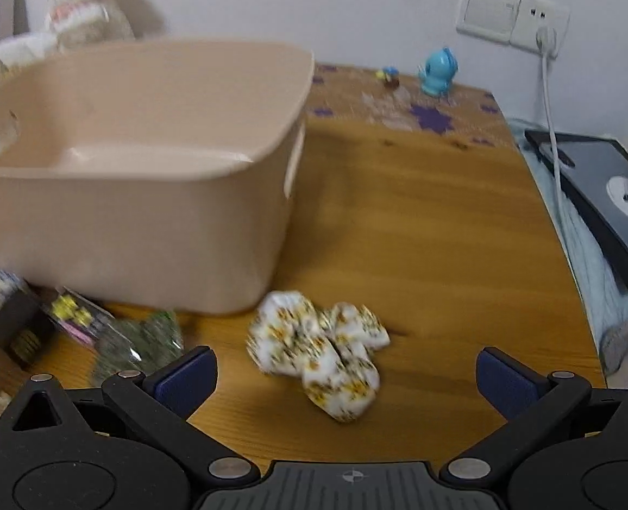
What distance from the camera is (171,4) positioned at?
53.5 centimetres

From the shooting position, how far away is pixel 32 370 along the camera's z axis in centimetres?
21.4

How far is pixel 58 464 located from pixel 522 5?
0.670 metres

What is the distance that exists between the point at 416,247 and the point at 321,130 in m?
0.192

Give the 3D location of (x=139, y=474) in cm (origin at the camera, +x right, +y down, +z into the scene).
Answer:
(-2.8, 3.4, 5.3)

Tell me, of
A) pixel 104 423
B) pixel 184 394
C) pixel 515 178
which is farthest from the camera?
pixel 515 178

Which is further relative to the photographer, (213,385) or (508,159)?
(508,159)

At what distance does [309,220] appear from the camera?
324 millimetres

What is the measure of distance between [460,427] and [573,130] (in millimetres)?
624

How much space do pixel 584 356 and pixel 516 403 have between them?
0.656ft

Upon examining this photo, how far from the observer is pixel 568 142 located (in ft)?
1.763

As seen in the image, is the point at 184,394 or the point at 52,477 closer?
the point at 52,477

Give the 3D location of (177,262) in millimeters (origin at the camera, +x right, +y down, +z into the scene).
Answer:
(-71, 4, 203)

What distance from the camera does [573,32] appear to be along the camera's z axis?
18.38 inches

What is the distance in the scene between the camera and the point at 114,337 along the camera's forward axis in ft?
0.676

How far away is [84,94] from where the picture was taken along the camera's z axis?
0.339 metres

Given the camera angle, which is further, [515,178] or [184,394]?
[515,178]

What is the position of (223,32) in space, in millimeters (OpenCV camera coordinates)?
(-153, -353, 566)

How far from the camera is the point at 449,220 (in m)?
0.332

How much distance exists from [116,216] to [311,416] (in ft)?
0.478

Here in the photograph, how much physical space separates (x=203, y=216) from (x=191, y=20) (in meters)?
0.541

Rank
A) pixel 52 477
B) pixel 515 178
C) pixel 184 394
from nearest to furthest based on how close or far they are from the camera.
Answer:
pixel 52 477 < pixel 184 394 < pixel 515 178

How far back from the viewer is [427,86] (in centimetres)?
51.8
